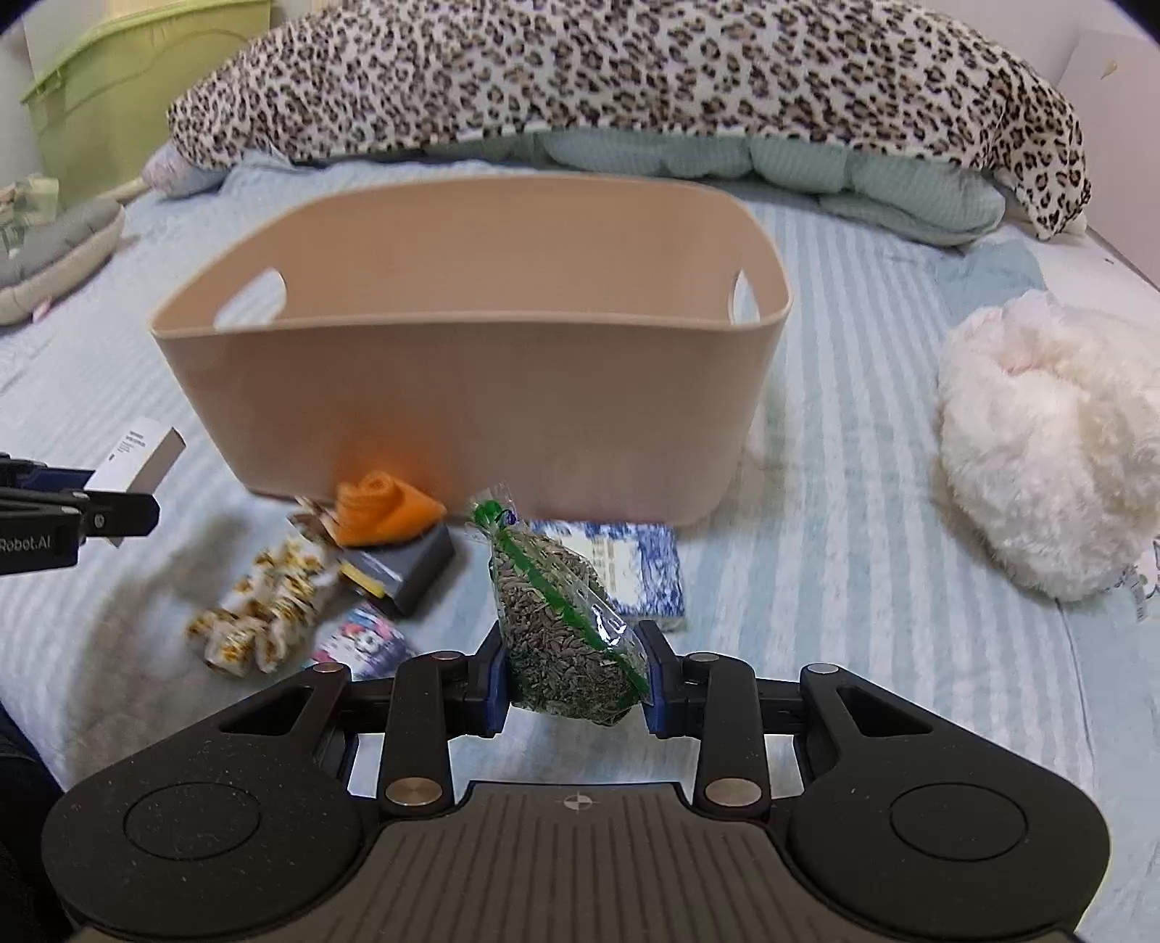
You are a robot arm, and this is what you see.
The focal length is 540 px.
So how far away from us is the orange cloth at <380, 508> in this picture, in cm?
20.8 cm

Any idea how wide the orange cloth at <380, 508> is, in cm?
2.9 cm

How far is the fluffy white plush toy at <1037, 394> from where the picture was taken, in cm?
22.3 cm

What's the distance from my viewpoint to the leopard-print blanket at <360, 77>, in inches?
23.0 in

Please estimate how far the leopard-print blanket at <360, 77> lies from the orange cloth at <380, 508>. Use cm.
80.6 cm

